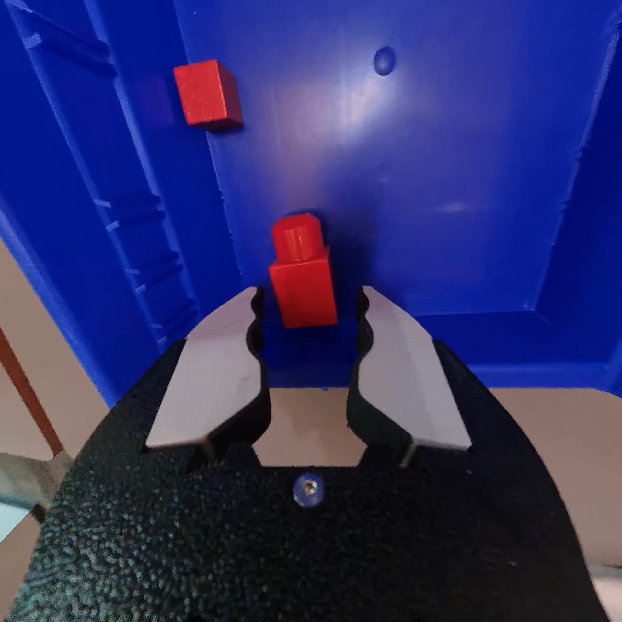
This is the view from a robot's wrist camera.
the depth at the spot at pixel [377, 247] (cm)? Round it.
16

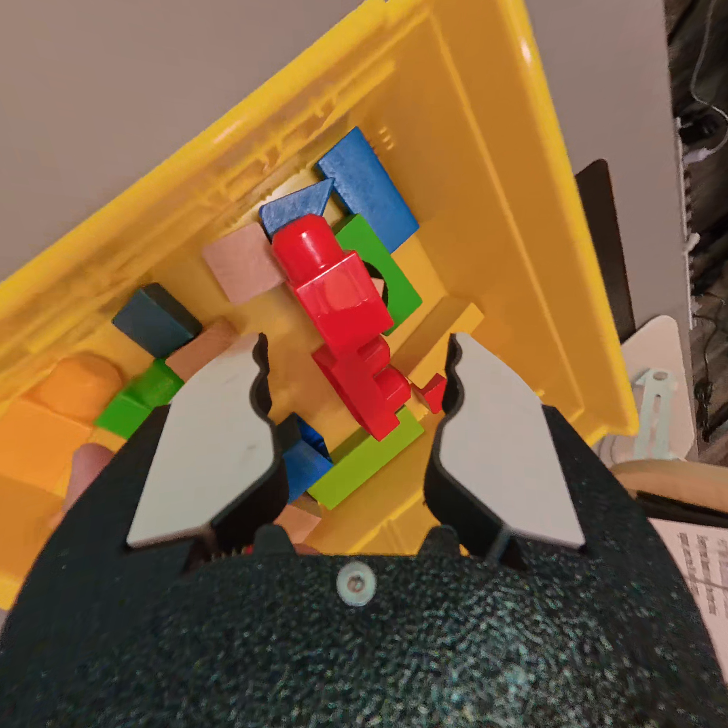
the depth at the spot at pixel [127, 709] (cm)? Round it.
4

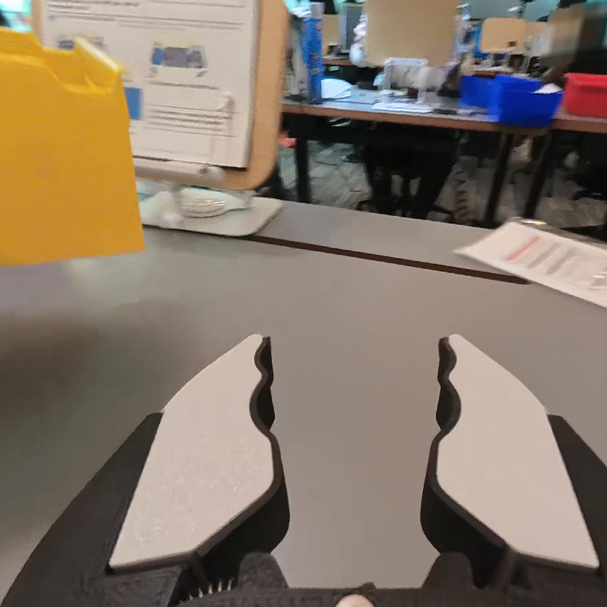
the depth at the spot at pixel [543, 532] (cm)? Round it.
5

